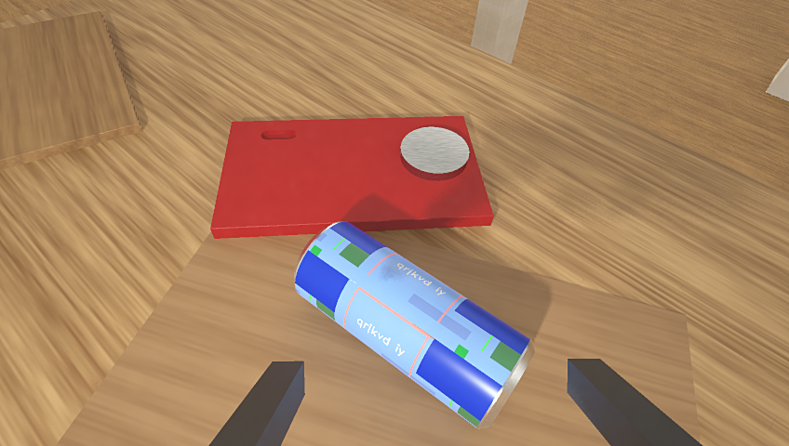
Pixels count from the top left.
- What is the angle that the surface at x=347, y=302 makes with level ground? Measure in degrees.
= 53
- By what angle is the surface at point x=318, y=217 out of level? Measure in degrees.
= 0
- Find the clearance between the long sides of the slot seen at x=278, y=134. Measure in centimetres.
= 1.2
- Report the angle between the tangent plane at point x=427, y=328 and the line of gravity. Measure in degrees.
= 66
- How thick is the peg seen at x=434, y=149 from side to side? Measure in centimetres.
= 5.4
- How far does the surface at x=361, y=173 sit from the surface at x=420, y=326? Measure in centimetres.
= 15.6
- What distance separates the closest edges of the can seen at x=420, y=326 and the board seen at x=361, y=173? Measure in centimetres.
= 2.3
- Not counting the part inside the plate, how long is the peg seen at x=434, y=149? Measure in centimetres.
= 0.8
